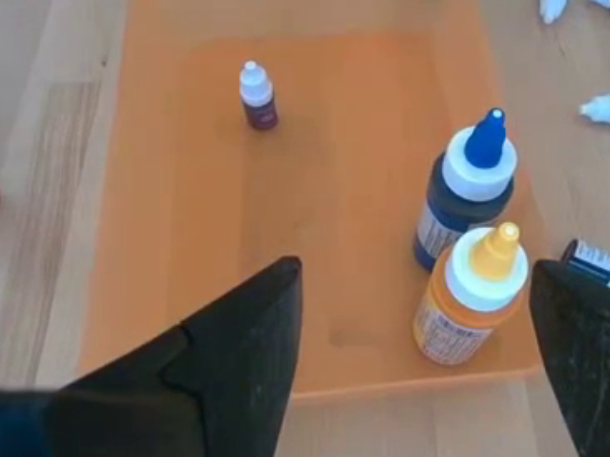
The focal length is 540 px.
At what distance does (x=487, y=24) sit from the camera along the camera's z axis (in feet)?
1.162

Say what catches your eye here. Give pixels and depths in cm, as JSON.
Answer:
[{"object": "orange bottle", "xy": [474, 293], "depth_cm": 18.1}, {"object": "blue-capped bottle", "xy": [469, 193], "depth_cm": 20.4}, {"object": "tiny dropper", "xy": [255, 95], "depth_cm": 29.9}]

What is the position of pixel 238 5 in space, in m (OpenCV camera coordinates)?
(-0.041, -0.140, 0.339)

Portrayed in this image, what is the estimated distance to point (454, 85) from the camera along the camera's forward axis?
334 mm

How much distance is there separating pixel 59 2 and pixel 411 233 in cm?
29.5

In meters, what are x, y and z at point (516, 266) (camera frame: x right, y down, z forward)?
(0.072, 0.013, 0.178)

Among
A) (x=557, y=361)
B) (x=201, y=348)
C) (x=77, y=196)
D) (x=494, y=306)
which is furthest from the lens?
(x=77, y=196)

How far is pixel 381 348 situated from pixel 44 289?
0.578 feet

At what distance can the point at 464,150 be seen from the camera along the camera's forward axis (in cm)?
20.2

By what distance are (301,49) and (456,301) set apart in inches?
8.92

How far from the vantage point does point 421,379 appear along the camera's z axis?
0.849ft

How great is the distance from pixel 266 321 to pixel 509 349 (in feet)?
0.715

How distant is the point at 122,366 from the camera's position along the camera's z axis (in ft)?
0.222

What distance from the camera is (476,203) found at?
0.686ft

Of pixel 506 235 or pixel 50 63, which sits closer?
pixel 506 235

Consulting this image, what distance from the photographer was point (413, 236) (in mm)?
293

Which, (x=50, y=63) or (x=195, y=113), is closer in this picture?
(x=195, y=113)

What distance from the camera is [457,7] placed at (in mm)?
314
